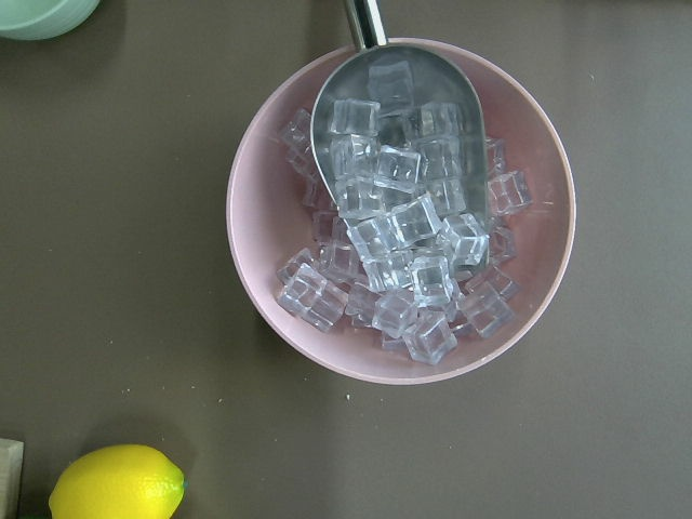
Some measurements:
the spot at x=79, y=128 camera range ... 401 mm.
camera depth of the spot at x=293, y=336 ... 291 mm.
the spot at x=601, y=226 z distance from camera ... 374 mm.
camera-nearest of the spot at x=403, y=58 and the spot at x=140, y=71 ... The spot at x=403, y=58.
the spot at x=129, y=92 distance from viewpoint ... 400 mm.
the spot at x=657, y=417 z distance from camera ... 366 mm.
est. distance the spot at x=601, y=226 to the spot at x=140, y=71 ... 379 mm.
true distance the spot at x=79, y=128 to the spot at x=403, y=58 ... 274 mm.
